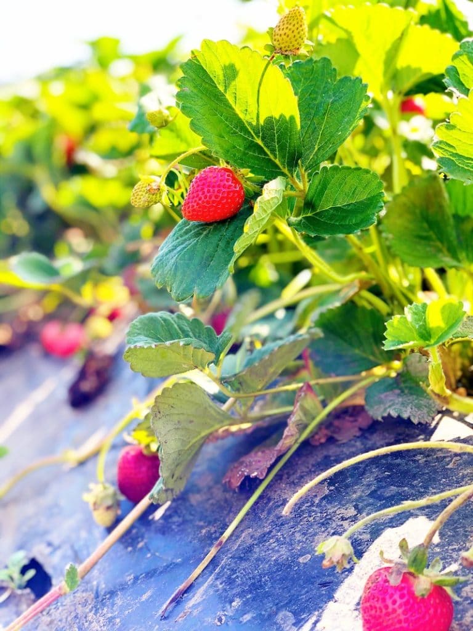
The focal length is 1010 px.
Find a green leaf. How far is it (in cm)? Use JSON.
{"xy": [242, 108], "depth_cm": 44.7}
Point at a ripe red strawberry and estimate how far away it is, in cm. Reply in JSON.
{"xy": [213, 195], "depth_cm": 44.3}
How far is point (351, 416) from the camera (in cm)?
55.0
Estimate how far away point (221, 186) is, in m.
0.445
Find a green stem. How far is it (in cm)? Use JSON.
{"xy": [262, 488], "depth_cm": 50.9}
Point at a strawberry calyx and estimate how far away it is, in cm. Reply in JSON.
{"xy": [421, 570], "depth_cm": 40.2}
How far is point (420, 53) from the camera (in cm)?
52.3
